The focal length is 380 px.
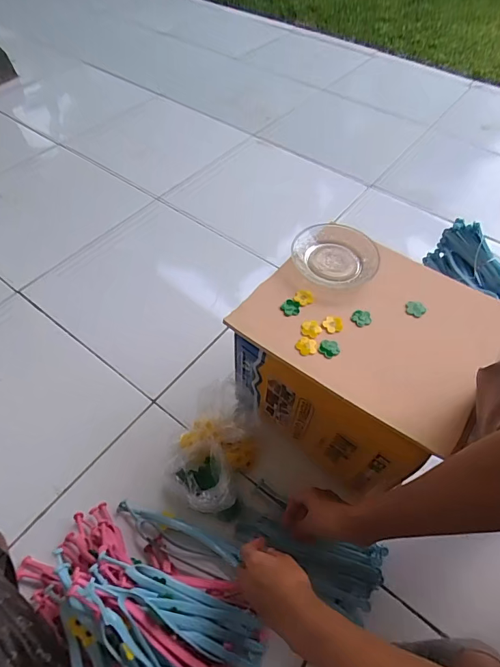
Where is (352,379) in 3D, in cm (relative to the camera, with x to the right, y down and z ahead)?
(11.1, 5.0, 41.9)

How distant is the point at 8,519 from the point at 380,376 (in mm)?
668

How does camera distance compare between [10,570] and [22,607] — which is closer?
[22,607]

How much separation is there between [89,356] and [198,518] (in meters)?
0.377

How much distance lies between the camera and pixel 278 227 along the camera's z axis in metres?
1.694

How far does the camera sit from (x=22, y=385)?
702 mm

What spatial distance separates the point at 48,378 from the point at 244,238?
3.900ft

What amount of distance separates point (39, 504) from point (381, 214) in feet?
3.219

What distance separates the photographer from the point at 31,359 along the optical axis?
0.707 meters

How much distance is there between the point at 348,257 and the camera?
50.5 centimetres

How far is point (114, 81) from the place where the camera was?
6.066 ft

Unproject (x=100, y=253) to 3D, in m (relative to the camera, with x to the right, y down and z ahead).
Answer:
(-0.340, -0.181, 0.874)

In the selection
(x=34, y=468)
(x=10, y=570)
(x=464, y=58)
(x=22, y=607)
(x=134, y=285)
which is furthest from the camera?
(x=464, y=58)

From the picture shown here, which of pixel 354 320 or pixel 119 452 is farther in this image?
pixel 119 452

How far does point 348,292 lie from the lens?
47.3cm

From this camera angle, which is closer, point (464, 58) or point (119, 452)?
point (119, 452)

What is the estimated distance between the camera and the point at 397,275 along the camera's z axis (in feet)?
1.569

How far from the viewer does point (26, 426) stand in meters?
0.704

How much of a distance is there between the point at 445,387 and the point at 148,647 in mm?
424

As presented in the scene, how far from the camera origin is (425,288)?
0.477 m

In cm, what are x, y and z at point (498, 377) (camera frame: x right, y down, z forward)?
(20.5, 3.6, 31.7)

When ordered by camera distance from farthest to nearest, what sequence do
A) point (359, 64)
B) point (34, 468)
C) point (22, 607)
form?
point (359, 64), point (34, 468), point (22, 607)

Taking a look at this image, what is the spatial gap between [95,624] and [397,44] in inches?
105.14
